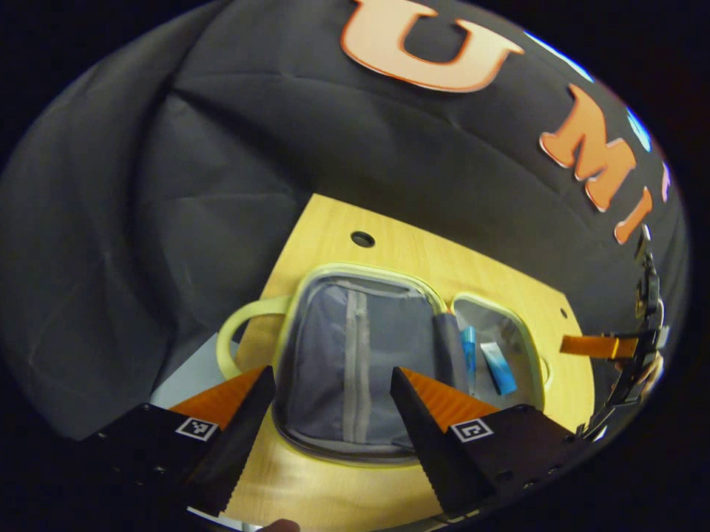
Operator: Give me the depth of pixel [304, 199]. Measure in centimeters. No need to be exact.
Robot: about 63 centimeters
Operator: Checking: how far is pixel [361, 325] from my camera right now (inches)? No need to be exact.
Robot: about 13 inches
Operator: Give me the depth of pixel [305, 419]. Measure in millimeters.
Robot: about 197 millimeters
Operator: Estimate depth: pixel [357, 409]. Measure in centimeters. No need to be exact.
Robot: about 22 centimeters
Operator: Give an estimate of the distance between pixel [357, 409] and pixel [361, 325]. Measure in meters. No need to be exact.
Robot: about 0.13 meters
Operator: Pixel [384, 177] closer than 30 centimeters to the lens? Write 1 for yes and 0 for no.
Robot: 0
